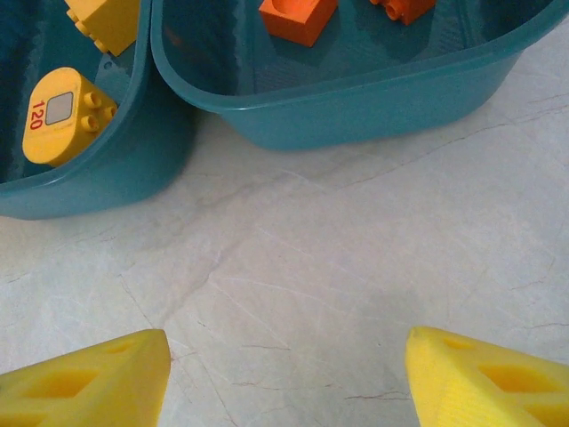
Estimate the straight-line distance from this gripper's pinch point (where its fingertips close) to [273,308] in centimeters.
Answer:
7.8

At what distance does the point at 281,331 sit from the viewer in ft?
0.544

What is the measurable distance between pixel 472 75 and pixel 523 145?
60 millimetres

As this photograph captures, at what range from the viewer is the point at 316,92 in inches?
4.73

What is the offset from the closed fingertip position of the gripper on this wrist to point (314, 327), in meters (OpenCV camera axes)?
(0.014, 0.018, 0.070)

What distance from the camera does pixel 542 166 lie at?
154mm

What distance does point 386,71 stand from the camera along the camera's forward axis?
0.115 m

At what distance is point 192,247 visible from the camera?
19.1cm

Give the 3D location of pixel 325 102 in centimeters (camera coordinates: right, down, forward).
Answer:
(1.7, -4.1, 12.9)

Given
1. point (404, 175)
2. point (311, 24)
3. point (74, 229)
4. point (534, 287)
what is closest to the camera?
point (534, 287)

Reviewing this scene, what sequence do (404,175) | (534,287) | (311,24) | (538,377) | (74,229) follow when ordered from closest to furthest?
(538,377)
(534,287)
(404,175)
(311,24)
(74,229)

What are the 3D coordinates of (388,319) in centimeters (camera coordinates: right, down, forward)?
(4.8, 4.7, 15.4)

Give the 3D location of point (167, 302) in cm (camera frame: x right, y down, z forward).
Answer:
(-6.0, 4.7, 18.7)

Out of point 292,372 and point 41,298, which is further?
point 41,298

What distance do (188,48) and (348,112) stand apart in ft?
0.279

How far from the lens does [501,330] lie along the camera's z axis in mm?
142

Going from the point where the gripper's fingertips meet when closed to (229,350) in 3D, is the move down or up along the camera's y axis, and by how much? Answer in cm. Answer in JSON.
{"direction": "down", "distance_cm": 3.1}

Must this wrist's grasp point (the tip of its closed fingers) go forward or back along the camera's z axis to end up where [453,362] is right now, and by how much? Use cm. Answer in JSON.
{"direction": "back", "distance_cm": 2.3}

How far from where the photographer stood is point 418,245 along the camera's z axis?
0.523 feet

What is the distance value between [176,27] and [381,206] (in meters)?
0.128

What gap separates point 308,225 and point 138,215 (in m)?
0.103

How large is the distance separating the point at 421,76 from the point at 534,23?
0.113ft

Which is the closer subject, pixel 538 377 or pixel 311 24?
pixel 538 377

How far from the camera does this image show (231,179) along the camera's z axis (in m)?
0.196

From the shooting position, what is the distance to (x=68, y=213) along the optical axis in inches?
7.91

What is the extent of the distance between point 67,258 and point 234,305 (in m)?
0.116

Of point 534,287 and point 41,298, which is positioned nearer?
point 534,287
